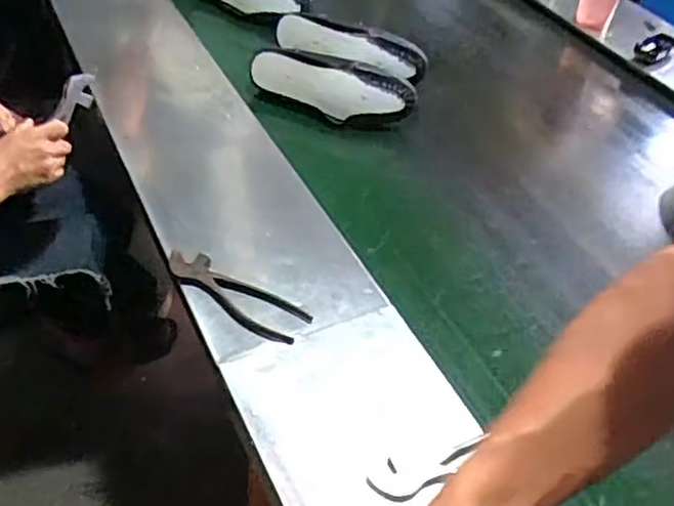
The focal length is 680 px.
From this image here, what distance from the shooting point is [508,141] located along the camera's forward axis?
4.546 ft

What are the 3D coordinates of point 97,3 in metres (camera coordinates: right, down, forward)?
(-0.491, -0.512, 1.400)

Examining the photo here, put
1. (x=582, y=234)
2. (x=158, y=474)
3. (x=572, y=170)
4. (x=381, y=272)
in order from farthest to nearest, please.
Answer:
(x=158, y=474), (x=572, y=170), (x=582, y=234), (x=381, y=272)

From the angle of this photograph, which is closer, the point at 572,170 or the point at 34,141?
the point at 34,141

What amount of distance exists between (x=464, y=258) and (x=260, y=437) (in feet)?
1.395

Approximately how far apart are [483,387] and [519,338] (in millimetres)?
119

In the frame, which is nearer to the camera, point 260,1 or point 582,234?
point 582,234

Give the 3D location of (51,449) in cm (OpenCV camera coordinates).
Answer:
(-59.2, 40.7, 141.5)

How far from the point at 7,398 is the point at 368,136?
897 mm

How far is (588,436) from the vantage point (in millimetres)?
379

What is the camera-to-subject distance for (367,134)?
1.162 meters

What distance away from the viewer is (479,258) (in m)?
0.983

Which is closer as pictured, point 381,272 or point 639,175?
point 381,272

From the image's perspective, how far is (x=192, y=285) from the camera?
2.696 feet

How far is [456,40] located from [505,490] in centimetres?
121.9

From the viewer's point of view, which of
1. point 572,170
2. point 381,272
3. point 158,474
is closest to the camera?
point 381,272

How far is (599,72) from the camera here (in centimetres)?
143.7

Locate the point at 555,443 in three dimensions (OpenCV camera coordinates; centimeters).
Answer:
(12.0, 10.4, 37.5)

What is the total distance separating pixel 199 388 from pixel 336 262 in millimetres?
793

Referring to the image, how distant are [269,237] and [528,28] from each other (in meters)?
0.891

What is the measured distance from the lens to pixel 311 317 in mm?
804

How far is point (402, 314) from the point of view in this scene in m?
0.834

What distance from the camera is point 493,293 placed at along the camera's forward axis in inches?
36.29
